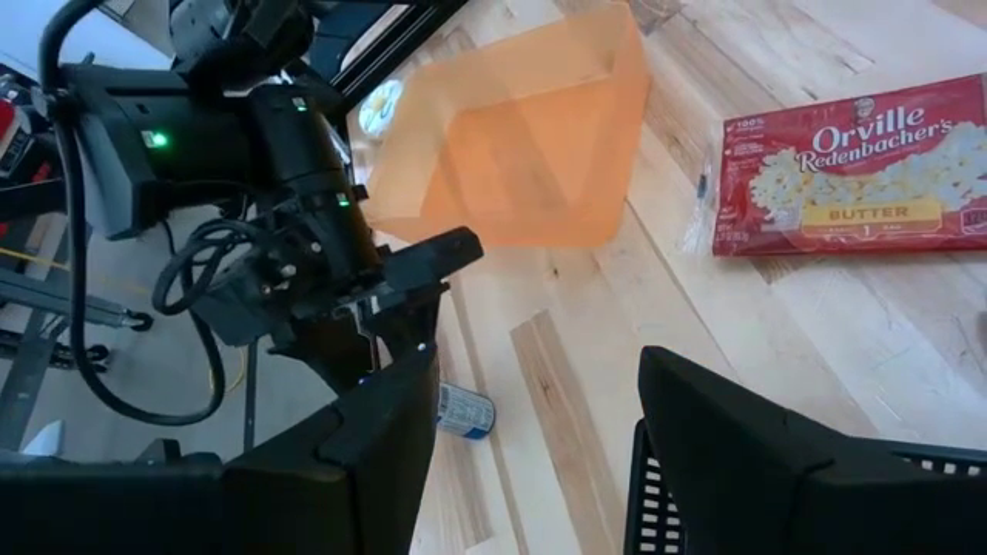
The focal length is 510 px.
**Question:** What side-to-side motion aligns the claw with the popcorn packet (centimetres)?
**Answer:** Right by 19.5 cm

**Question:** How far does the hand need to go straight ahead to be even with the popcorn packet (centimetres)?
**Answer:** 20.4 cm

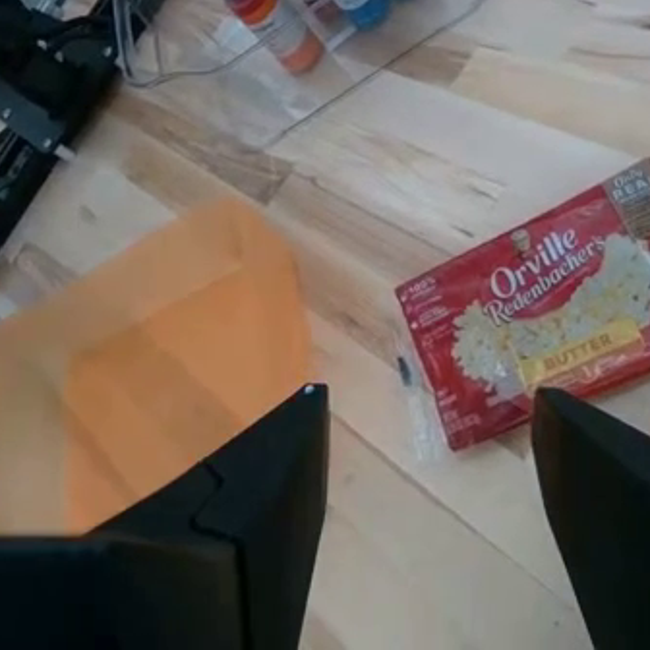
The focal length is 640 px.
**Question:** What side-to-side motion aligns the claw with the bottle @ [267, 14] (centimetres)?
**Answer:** Left by 8.9 cm

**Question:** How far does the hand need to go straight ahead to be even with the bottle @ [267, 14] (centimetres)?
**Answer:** 40.1 cm

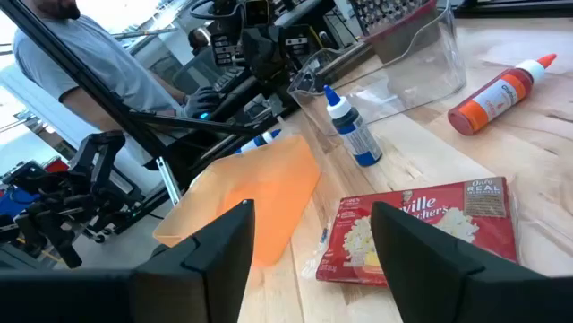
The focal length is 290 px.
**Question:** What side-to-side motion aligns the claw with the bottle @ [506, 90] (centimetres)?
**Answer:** Right by 21.9 cm

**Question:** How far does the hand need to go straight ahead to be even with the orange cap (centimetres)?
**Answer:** 23.8 cm

